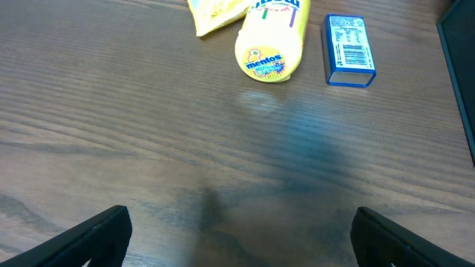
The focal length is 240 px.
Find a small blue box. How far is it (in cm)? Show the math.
Location: (350, 67)
Endpoints: (324, 53), (369, 48)
Size in the image = √((369 − 324)² + (53 − 48)²) = 45 px
Actual size ≈ 4.0 cm
Depth = focal length × actual size / size in the image = 240 × 4.0 / 45 = 21.3 cm
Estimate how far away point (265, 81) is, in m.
0.23
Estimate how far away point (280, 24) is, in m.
0.19
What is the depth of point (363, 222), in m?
0.09
